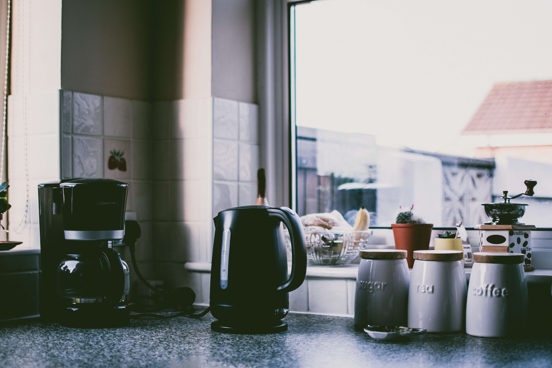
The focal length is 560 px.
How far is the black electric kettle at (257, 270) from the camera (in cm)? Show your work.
Edge pixels: (257, 205), (257, 333)
Real size: about 27.7 cm
Size in pixels = 333 - 205 = 128 px
Depth = focal length * real size / size in pixels = 560 * 27.7 / 128 = 121.2 cm
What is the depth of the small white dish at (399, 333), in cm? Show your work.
Edge pixels: (363, 330), (426, 331)
Real size: about 12.8 cm
Size in pixels = sqrt((426 - 363)^2 + (331 - 330)^2) = 63 px
Depth = focal length * real size / size in pixels = 560 * 12.8 / 63 = 113.8 cm
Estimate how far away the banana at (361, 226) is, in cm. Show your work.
Edge pixels: (365, 208), (357, 240)
Real size: about 9.4 cm
Size in pixels = sqrt((365 - 357)^2 + (240 - 208)^2) = 33 px
Depth = focal length * real size / size in pixels = 560 * 9.4 / 33 = 159.5 cm
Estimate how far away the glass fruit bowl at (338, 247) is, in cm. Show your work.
Edge pixels: (305, 234), (371, 232)
Real size: about 18.0 cm
Size in pixels = sqrt((371 - 305)^2 + (234 - 232)^2) = 66 px
Depth = focal length * real size / size in pixels = 560 * 18.0 / 66 = 152.7 cm
